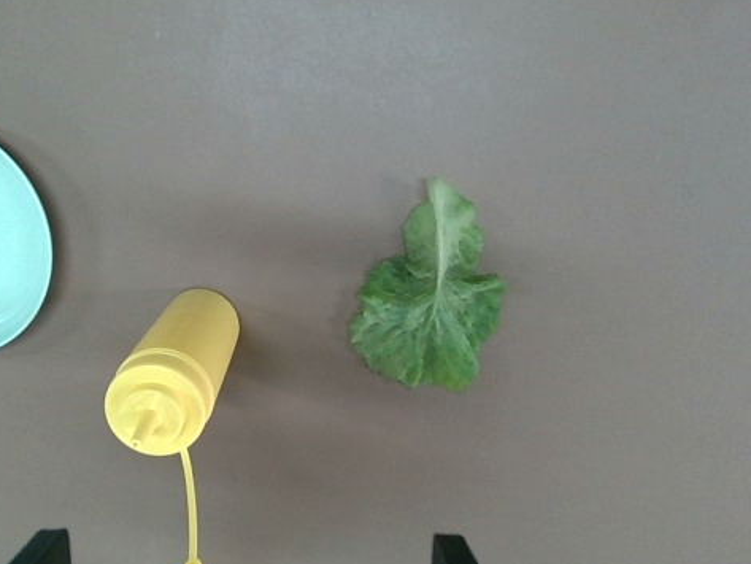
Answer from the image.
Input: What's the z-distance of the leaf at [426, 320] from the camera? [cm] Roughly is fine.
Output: roughly 49 centimetres
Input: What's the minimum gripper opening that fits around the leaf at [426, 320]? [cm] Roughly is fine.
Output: roughly 11 centimetres
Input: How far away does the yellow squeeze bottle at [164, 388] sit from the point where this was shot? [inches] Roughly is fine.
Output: roughly 14 inches
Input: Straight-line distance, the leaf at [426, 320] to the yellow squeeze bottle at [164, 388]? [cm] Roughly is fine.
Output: roughly 23 centimetres
